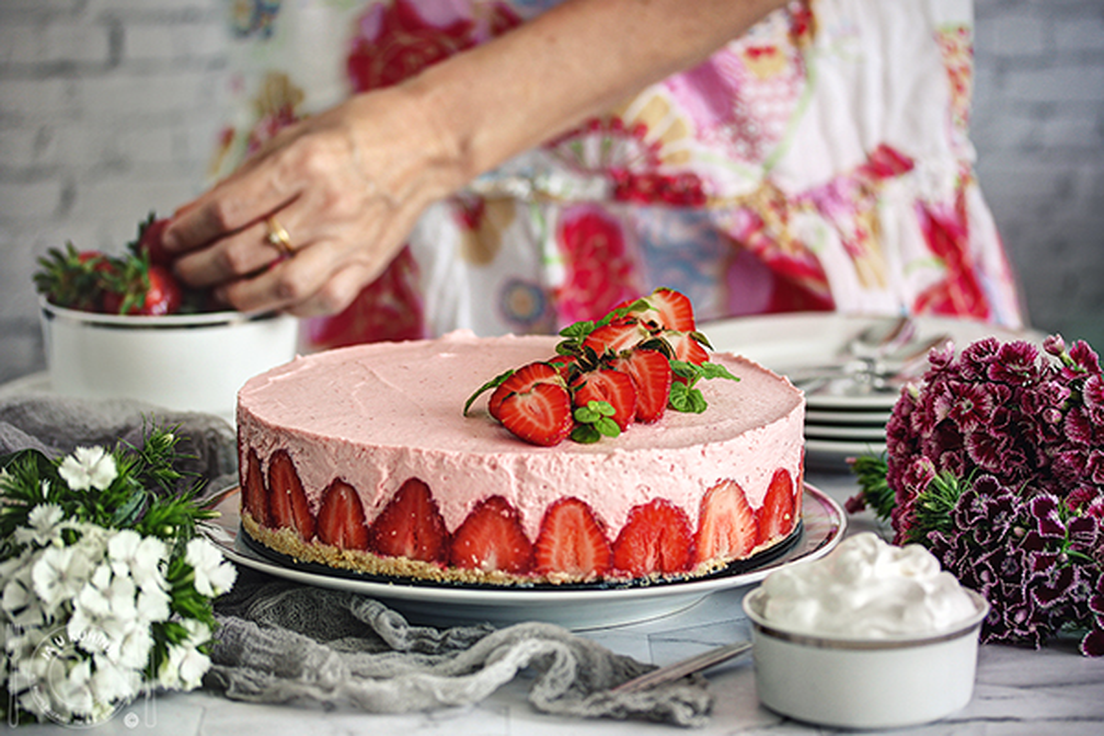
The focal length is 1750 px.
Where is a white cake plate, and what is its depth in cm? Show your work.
Position in the image: (541, 600)
Edge pixels: (227, 556), (834, 545)
Span in the image = √((834 − 227)² + (556 − 545)²) = 607 px
Real span ≈ 25.0 cm
Distance = focal length × real span / span in the image = 1750 × 25.0 / 607 = 72.1 cm
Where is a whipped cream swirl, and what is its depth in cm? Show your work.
Position in the image: (865, 593)
Edge pixels: (762, 595), (965, 591)
Span in the image = √((965 − 762)² + (595 − 591)²) = 203 px
Real span ≈ 7.4 cm
Distance = focal length × real span / span in the image = 1750 × 7.4 / 203 = 63.8 cm
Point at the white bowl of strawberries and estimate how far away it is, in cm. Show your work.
Position in the image: (149, 332)
Edge pixels: (41, 299), (289, 359)
Span in the image = √((289 − 41)² + (359 − 299)²) = 255 px
Real span ≈ 14.1 cm
Distance = focal length × real span / span in the image = 1750 × 14.1 / 255 = 96.8 cm
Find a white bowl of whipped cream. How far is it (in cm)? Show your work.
Position in the image: (865, 637)
Edge pixels: (753, 639), (977, 635)
Span in the image = √((977 − 753)² + (639 − 635)²) = 224 px
Real span ≈ 8.2 cm
Distance = focal length × real span / span in the image = 1750 × 8.2 / 224 = 64.1 cm
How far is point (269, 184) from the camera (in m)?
0.995
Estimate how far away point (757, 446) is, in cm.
73.7
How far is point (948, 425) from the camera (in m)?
0.769
